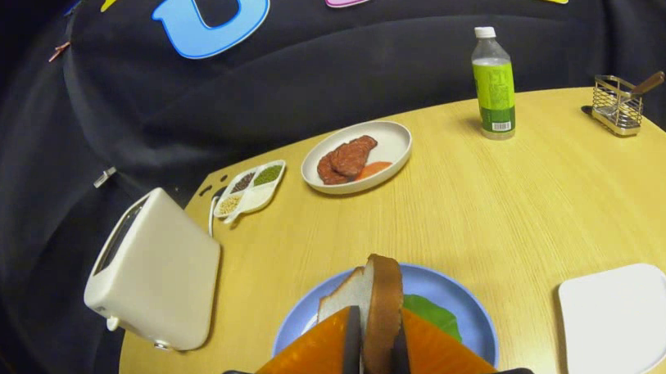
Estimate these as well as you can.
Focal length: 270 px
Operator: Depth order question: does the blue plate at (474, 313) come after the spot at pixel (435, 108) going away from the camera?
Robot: No.
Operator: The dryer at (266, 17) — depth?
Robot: I can't spot any dryer.
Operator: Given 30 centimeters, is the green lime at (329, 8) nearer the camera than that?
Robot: There isn't a green lime in this view.
